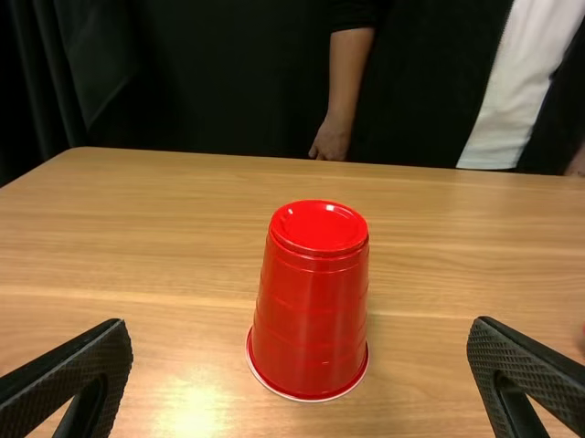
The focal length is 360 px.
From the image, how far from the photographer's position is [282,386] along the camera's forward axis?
0.242 meters

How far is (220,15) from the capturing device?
628 millimetres

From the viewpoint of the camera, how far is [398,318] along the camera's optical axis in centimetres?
31.0

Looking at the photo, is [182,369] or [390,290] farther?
[390,290]

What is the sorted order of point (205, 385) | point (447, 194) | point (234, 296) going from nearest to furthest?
1. point (205, 385)
2. point (234, 296)
3. point (447, 194)

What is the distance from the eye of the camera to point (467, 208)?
0.494 m

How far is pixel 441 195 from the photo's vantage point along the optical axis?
0.524 meters

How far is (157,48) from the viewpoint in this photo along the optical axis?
655 mm

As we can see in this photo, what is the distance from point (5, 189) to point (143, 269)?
0.284 metres

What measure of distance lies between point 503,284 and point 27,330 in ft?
1.402

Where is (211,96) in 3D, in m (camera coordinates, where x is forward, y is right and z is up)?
(0.692, -0.163, 0.235)

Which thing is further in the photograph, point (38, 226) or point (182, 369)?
point (38, 226)

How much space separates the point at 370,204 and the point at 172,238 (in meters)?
0.259

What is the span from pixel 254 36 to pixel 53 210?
0.442m

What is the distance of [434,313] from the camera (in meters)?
0.318

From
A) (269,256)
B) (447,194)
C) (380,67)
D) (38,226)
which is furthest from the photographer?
(380,67)

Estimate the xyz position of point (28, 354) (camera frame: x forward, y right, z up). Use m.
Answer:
(0.260, -0.196, -0.101)

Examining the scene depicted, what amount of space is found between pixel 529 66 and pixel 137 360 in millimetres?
696

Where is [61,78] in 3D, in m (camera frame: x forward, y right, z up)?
(0.663, -0.439, 0.260)

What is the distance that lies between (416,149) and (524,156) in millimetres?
202

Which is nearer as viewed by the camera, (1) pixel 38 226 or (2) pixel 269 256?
(2) pixel 269 256

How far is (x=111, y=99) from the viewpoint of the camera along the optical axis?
68.7cm

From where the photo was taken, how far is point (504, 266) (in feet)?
1.254
